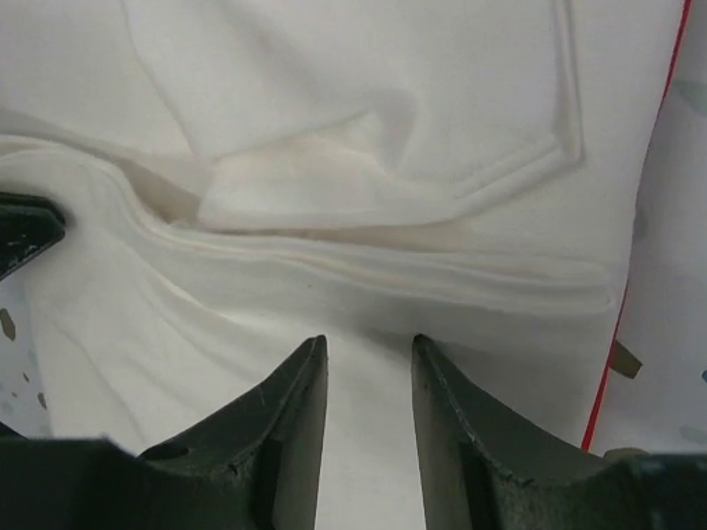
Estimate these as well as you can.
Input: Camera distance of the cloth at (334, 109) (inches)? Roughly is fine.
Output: I'd estimate 6 in.
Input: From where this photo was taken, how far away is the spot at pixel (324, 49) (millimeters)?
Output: The depth is 140 mm.
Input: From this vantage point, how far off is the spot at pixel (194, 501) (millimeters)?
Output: Looks like 47 mm.
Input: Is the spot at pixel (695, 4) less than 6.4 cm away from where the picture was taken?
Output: nope
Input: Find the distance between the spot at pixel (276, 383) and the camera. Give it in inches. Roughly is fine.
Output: Roughly 4 in.
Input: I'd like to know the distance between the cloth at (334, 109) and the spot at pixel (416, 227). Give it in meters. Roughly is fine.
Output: I'd say 0.04 m.
